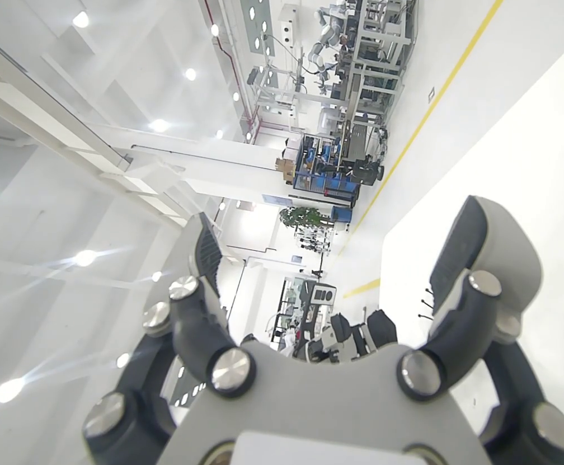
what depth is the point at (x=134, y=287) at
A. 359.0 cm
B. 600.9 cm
B
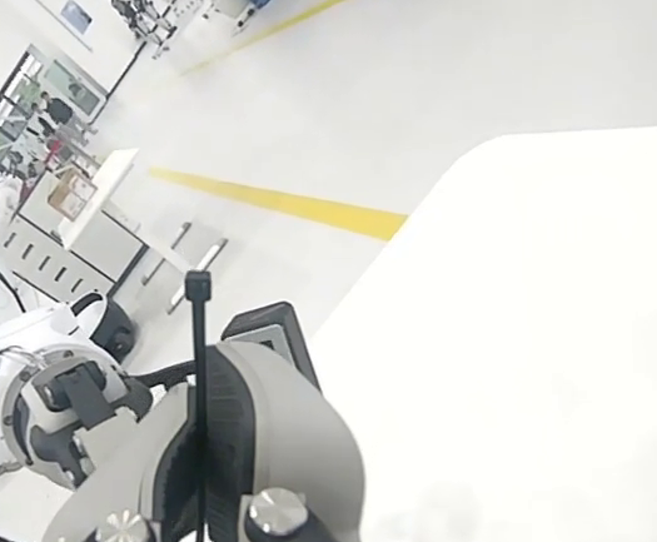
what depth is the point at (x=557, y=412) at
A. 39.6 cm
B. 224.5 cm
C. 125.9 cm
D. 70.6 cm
A
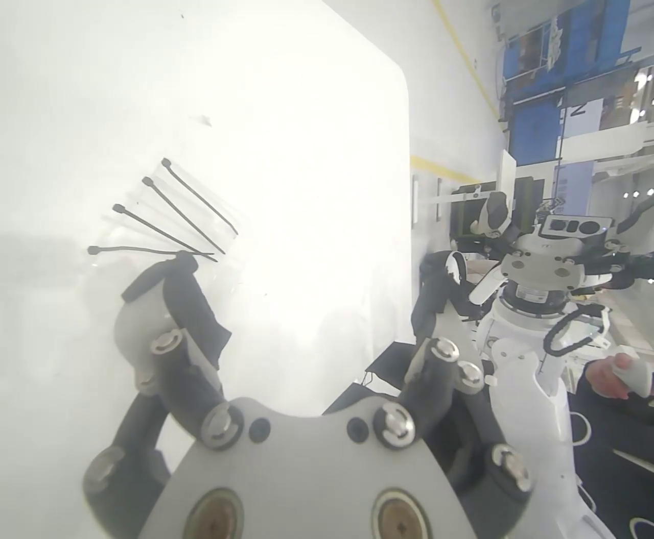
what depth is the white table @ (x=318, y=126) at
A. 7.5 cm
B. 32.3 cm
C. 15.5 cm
B
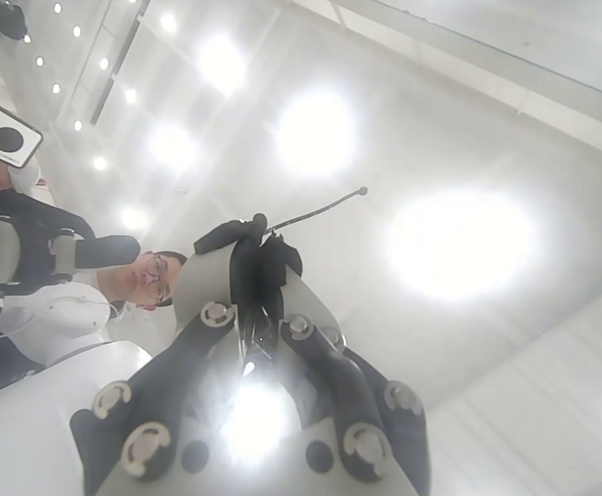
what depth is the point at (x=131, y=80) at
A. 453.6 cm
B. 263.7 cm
A
